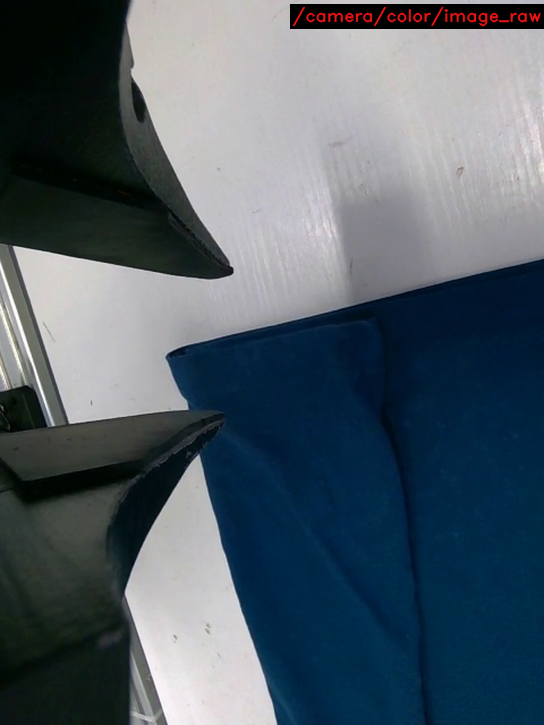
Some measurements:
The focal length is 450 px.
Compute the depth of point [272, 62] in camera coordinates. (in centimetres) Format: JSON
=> {"result_cm": 20}
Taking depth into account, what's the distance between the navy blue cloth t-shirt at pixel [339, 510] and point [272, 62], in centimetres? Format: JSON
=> {"result_cm": 22}
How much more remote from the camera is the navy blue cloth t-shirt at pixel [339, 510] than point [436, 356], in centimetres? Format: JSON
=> {"result_cm": 4}
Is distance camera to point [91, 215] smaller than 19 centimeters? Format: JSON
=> {"result": true}
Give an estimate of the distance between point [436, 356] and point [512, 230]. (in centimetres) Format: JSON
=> {"result_cm": 6}
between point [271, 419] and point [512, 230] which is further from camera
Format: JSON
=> {"result": "point [271, 419]"}
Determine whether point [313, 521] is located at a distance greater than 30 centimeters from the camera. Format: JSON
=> {"result": false}
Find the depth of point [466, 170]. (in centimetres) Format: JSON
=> {"result_cm": 17}
